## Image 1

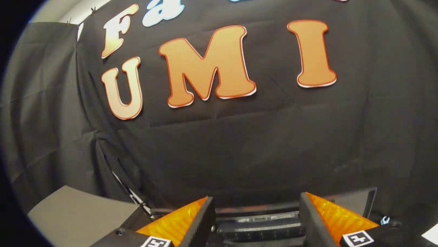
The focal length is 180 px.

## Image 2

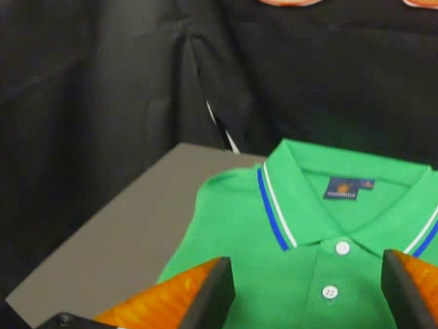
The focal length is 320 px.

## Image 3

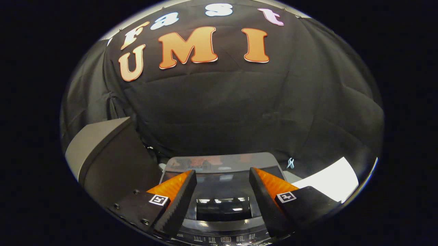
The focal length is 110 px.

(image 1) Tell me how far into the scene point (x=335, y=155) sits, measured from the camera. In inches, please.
23.7 inches
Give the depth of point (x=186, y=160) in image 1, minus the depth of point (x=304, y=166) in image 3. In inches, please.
-5.3 inches
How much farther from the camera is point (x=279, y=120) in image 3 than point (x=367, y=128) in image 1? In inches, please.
9.0 inches
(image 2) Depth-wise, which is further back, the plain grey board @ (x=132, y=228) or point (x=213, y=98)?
point (x=213, y=98)
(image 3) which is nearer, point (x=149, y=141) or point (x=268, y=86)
point (x=268, y=86)
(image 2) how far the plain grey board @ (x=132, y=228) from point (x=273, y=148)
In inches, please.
35.5 inches
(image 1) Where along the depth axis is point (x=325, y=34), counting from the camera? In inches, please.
20.4 inches
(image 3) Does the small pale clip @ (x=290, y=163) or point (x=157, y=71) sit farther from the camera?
the small pale clip @ (x=290, y=163)
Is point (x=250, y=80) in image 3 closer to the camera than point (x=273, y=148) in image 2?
yes
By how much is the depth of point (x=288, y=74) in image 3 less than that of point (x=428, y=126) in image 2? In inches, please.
5.3 inches
